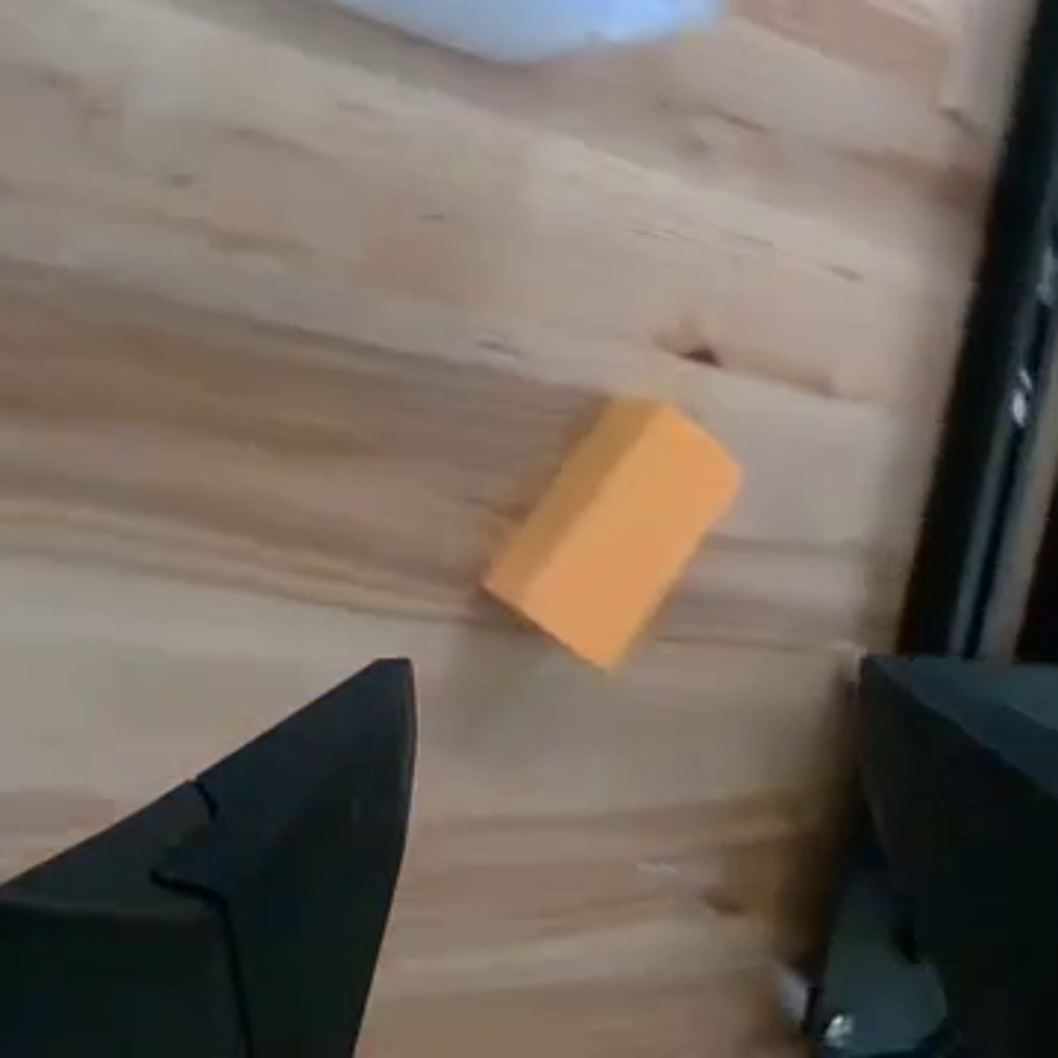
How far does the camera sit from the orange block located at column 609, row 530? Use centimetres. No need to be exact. Maybe 22 centimetres.
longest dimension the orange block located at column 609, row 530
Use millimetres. It's 62 millimetres long.
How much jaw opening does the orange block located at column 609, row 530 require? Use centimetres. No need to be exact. roughly 4 centimetres
